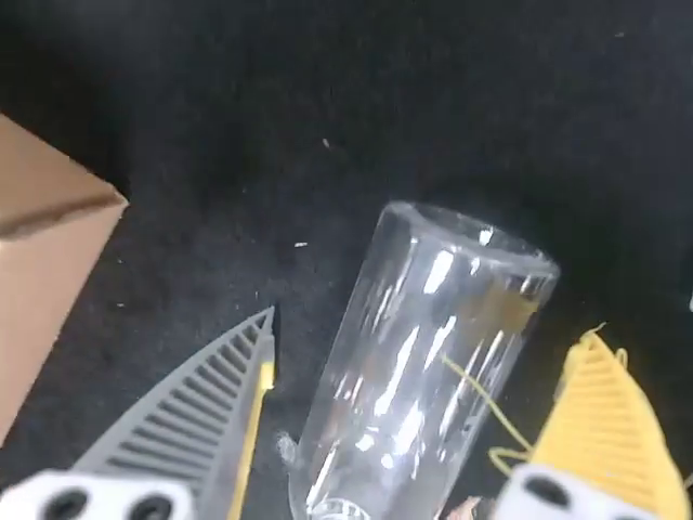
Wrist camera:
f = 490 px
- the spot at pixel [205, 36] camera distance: 13.9 cm
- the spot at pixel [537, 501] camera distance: 7.1 cm
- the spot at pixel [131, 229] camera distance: 15.5 cm
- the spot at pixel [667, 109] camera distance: 12.6 cm
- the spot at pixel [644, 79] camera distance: 12.5 cm
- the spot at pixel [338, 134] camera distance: 13.9 cm
